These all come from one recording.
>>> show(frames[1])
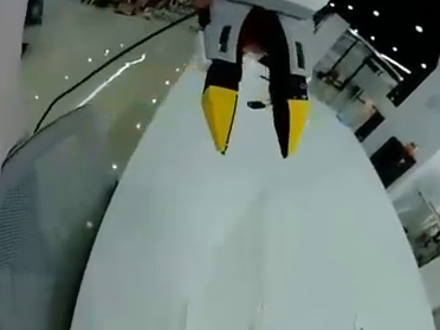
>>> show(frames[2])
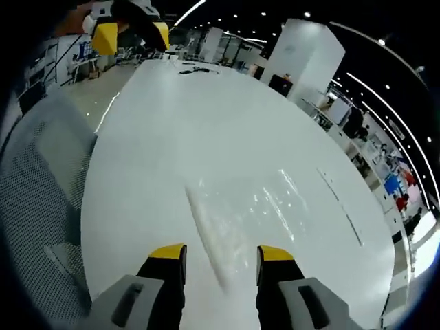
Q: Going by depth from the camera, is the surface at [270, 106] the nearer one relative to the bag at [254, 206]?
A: No
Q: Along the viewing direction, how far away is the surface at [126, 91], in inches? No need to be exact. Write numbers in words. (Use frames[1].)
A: Ninety-eight inches
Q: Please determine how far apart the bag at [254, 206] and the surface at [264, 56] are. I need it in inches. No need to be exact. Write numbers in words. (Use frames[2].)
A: One hundred forty-seven inches
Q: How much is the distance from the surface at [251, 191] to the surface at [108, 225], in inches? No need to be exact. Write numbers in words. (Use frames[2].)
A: Nine inches
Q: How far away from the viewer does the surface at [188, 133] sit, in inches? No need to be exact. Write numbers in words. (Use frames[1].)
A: Twenty-six inches
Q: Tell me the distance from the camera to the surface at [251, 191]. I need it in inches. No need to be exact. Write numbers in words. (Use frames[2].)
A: Ten inches
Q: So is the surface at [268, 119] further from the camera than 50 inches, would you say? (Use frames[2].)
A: No
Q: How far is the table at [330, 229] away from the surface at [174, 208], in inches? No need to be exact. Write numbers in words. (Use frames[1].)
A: Eighteen inches
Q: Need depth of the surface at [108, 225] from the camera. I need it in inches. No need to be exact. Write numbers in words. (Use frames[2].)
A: Six inches
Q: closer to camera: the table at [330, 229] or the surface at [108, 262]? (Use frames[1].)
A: The surface at [108, 262]
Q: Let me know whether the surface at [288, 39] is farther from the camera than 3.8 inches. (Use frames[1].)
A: Yes
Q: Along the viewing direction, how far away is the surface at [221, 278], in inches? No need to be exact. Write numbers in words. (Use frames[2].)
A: Six inches
